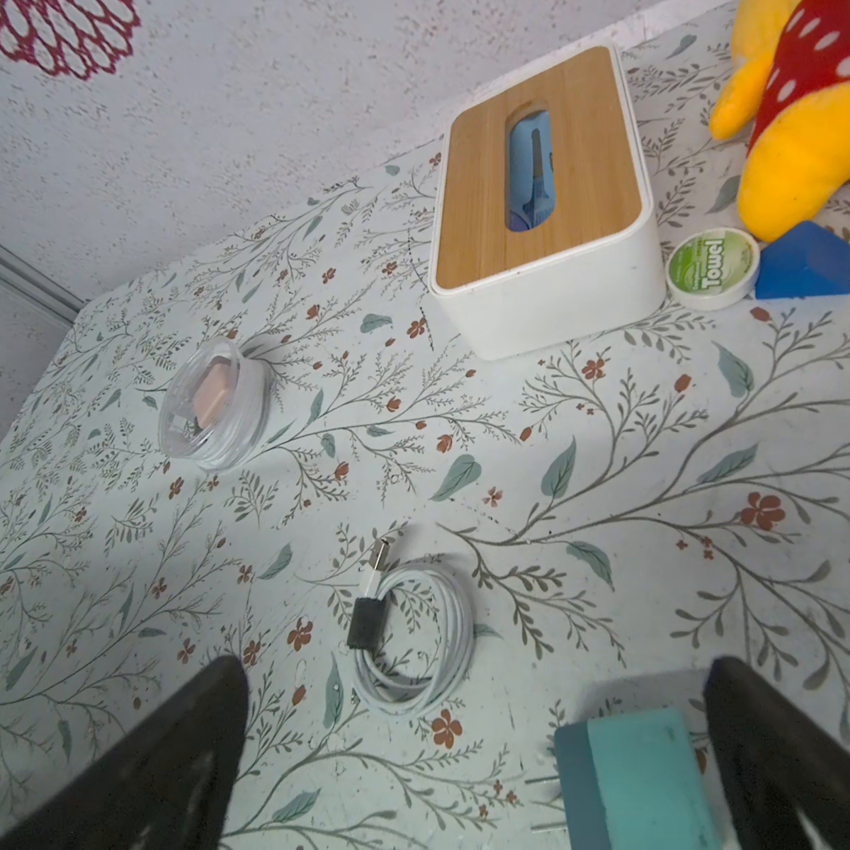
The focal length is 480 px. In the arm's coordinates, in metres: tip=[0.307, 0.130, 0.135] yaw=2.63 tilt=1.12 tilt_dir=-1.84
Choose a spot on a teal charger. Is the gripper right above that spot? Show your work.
Teal charger: at (637, 779)
Spot straight below the gripper: (606, 722)
Error right in the image ~ 0.007 m
Error up in the image ~ -0.015 m
Image right, in the arm's axes = (cos(yaw), sin(yaw)) = (cos(2.63), sin(2.63)) = (-0.872, 0.490)
Image up, in the arm's axes = (-sin(yaw), cos(yaw)) = (-0.490, -0.872)
Move = error right * image right + error up * image up = 0.007 * (-0.872, 0.490) + (-0.015) * (-0.490, -0.872) = (0.001, 0.017) m
New position = tip + move = (0.307, 0.130) + (0.001, 0.017) = (0.308, 0.147) m
Length of the move = sqrt(0.001**2 + 0.017**2) = 0.017 m
Lined up (within 0.02 m)? 0.017 < 0.02, so yes
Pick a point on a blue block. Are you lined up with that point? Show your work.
Blue block: at (802, 262)
Spot straight below the gripper: (606, 722)
Error right in the image ~ 0.119 m
Error up in the image ~ 0.177 m
Image right, in the arm's axes = (cos(yaw), sin(yaw)) = (cos(2.63), sin(2.63)) = (-0.872, 0.490)
Image up, in the arm's axes = (-sin(yaw), cos(yaw)) = (-0.490, -0.872)
Move = error right * image right + error up * image up = 0.119 * (-0.872, 0.490) + 0.177 * (-0.490, -0.872) = (-0.190, -0.096) m
New position = tip + move = (0.307, 0.130) + (-0.190, -0.096) = (0.117, 0.034) m
Length of the move = sqrt((-0.190)**2 + (-0.096)**2) = 0.213 m
Lined up (within 0.02 m)? 0.213 >= 0.02, so no
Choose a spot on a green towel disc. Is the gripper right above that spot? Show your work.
Green towel disc: at (713, 264)
Spot straight below the gripper: (606, 722)
Error right in the image ~ 0.083 m
Error up in the image ~ 0.196 m
Image right, in the arm's axes = (cos(yaw), sin(yaw)) = (cos(2.63), sin(2.63)) = (-0.872, 0.490)
Image up, in the arm's axes = (-sin(yaw), cos(yaw)) = (-0.490, -0.872)
Move = error right * image right + error up * image up = 0.083 * (-0.872, 0.490) + 0.196 * (-0.490, -0.872) = (-0.168, -0.130) m
New position = tip + move = (0.307, 0.130) + (-0.168, -0.130) = (0.139, 0.000) m
Length of the move = sqrt((-0.168)**2 + (-0.130)**2) = 0.212 m
Lined up (within 0.02 m)? 0.212 >= 0.02, so no
